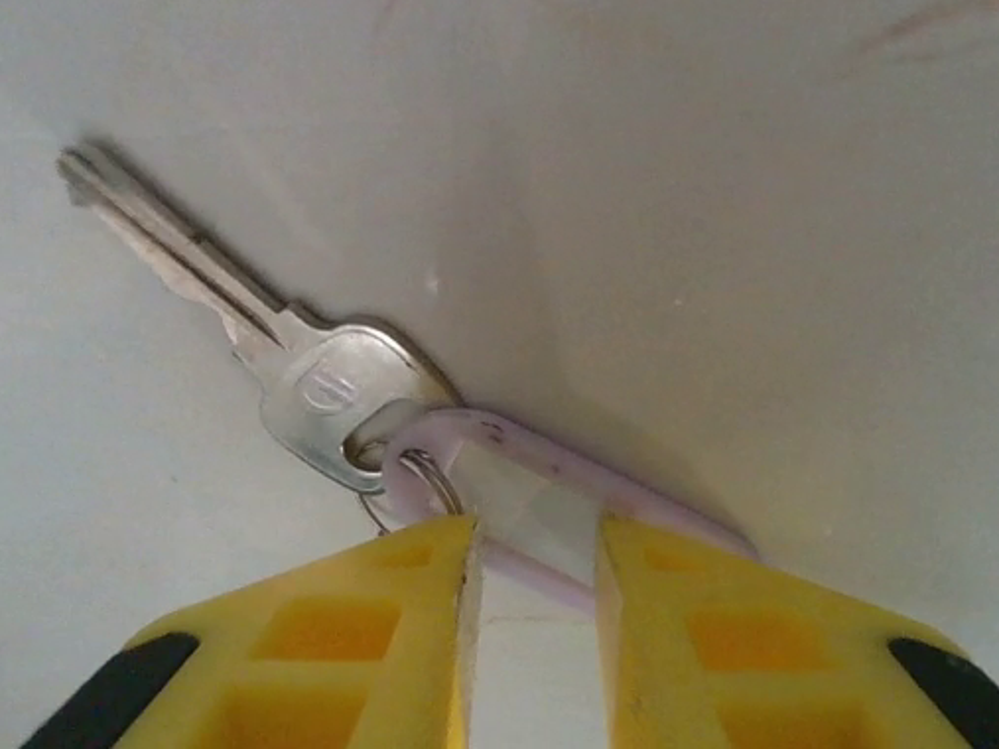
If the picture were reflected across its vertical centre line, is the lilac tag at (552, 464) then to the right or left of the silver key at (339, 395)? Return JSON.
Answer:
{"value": "left"}
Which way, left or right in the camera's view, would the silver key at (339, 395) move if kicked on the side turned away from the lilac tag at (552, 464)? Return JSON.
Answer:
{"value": "right"}
